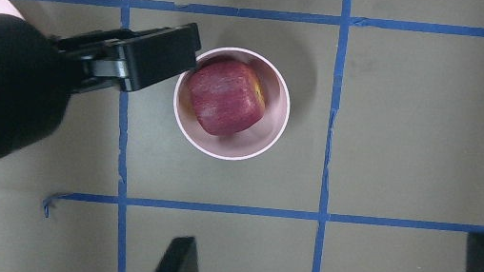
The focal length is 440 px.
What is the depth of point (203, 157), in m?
0.526
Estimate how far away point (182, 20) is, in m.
0.493
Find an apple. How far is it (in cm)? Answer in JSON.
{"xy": [228, 99], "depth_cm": 44.6}
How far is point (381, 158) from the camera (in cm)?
52.4
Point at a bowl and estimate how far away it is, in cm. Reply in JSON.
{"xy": [251, 142], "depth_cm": 48.5}
